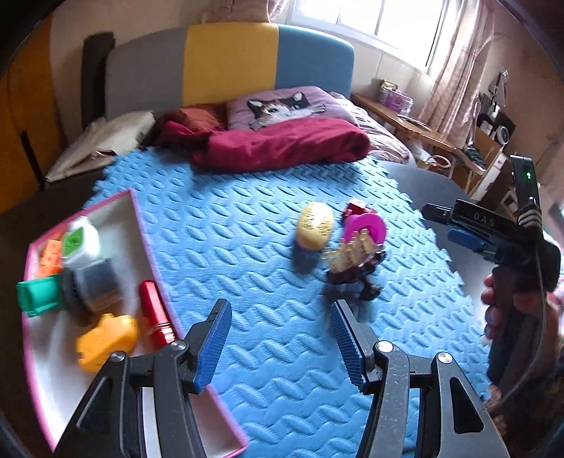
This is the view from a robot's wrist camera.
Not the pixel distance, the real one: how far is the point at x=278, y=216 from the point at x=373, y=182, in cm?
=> 21.8 cm
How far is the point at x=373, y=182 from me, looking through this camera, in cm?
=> 36.7 cm
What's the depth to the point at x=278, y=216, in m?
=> 0.268 m
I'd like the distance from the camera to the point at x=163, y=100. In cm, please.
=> 63.3 cm
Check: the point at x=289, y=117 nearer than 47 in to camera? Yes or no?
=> yes
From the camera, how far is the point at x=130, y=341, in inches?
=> 5.3 in
